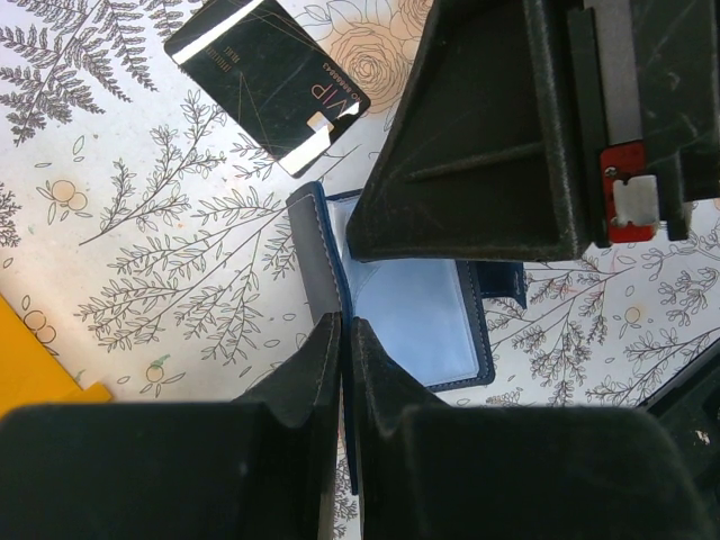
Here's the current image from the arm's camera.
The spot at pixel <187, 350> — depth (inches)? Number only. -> 8.3
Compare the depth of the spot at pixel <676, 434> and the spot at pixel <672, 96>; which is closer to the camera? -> spot at pixel <672, 96>
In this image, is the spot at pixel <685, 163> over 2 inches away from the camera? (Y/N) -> Y
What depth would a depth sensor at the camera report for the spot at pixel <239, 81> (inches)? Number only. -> 8.1
